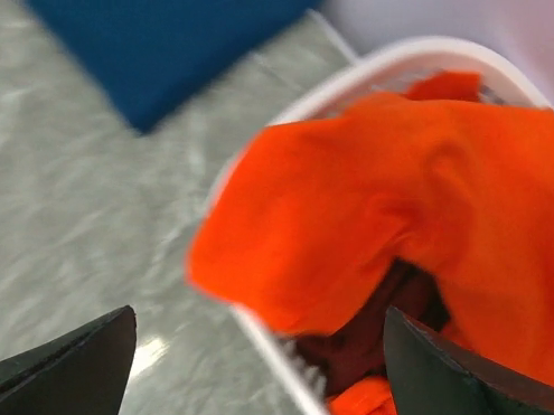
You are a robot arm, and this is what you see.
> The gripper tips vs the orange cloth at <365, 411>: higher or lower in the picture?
higher
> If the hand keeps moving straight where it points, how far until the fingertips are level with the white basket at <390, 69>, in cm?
20.7 centimetres
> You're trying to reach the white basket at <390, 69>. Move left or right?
right
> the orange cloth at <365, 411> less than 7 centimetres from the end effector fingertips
no
